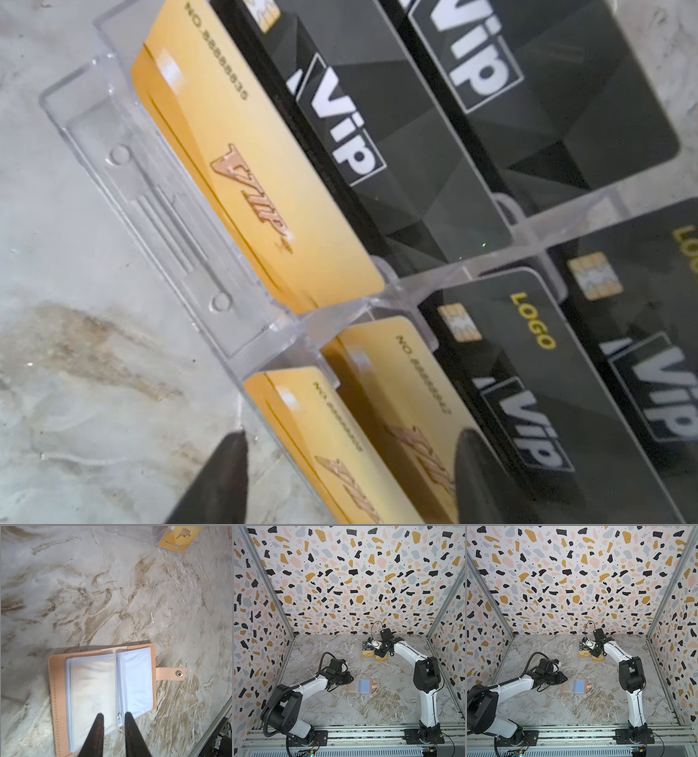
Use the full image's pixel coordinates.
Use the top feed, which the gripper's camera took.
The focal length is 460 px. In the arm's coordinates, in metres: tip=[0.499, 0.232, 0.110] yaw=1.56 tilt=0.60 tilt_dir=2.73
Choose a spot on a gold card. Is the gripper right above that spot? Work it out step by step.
Gold card: at (349, 471)
Going straight down, the gripper lands at: (311, 390)
Gap right in the image ≈ 0.013 m
Gap up in the image ≈ -0.027 m
Image right, in the arm's axes = (cos(yaw), sin(yaw)) = (cos(1.56), sin(1.56)) = (0.011, 1.000)
Image up, in the arm's axes = (-sin(yaw), cos(yaw)) = (-1.000, 0.011)
Move = gap right * image right + gap up * image up = 0.013 * (0.011, 1.000) + (-0.027) * (-1.000, 0.011) = (0.027, 0.013) m
New position = tip + move = (0.499, 0.232) + (0.027, 0.013) = (0.526, 0.245) m
Length of the move = sqrt(0.027^2 + 0.013^2) = 0.030 m
Lined up (within 0.02 m)? 0.030 >= 0.02, so no
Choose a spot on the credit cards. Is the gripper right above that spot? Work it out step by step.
Credit cards: at (474, 34)
Going straight down, the gripper lands at: (311, 390)
Gap right in the image ≈ 0.026 m
Gap up in the image ≈ 0.083 m
Image right, in the arm's axes = (cos(yaw), sin(yaw)) = (cos(1.56), sin(1.56)) = (0.011, 1.000)
Image up, in the arm's axes = (-sin(yaw), cos(yaw)) = (-1.000, 0.011)
Move = gap right * image right + gap up * image up = 0.026 * (0.011, 1.000) + 0.083 * (-1.000, 0.011) = (-0.083, 0.027) m
New position = tip + move = (0.499, 0.232) + (-0.083, 0.027) = (0.416, 0.259) m
Length of the move = sqrt((-0.083)^2 + 0.027^2) = 0.087 m
Lined up (within 0.02 m)? 0.087 >= 0.02, so no
